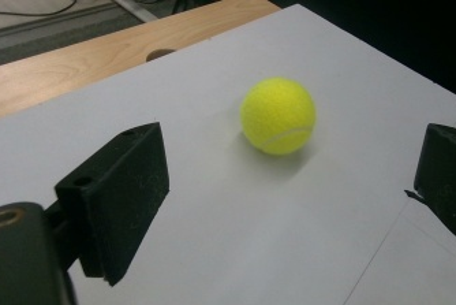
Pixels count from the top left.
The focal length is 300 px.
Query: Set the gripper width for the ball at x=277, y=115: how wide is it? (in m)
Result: 0.063 meters
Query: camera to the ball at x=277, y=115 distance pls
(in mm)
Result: 232 millimeters
